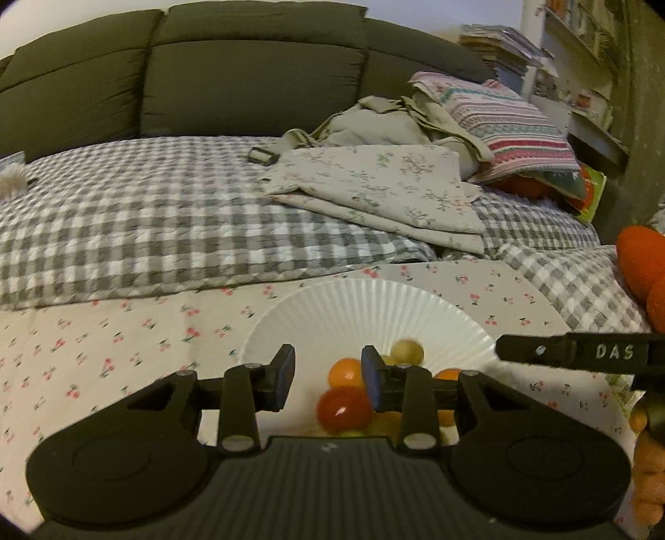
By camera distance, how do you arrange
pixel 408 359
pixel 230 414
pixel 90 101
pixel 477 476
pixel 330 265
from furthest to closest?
pixel 90 101
pixel 330 265
pixel 408 359
pixel 230 414
pixel 477 476

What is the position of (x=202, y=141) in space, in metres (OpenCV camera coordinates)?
(-0.283, -0.310, 0.605)

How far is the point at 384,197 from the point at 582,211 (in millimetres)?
585

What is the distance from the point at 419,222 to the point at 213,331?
0.938 ft

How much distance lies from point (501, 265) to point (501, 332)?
121 mm

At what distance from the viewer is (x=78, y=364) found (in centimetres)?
20.4

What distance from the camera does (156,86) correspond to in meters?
0.59

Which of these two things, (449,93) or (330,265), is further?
(449,93)

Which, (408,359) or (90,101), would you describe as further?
(90,101)

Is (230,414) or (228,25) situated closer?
(230,414)

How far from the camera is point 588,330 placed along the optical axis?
272 mm

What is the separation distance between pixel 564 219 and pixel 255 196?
662 millimetres

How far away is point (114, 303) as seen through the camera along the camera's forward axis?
0.27 m

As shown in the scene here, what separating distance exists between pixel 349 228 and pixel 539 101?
138.7 centimetres

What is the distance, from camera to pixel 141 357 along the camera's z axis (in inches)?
8.94

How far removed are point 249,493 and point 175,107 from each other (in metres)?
0.82

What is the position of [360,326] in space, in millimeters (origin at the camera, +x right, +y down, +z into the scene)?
(27, 41, 267)

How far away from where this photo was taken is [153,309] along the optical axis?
0.885 ft

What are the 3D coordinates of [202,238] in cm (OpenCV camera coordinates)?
(-13.5, -4.4, 31.0)

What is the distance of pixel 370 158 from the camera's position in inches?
19.44

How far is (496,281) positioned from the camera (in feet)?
1.16

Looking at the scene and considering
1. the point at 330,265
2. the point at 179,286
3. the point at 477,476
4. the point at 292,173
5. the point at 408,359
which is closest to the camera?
the point at 477,476

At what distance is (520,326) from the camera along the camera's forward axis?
0.30 metres
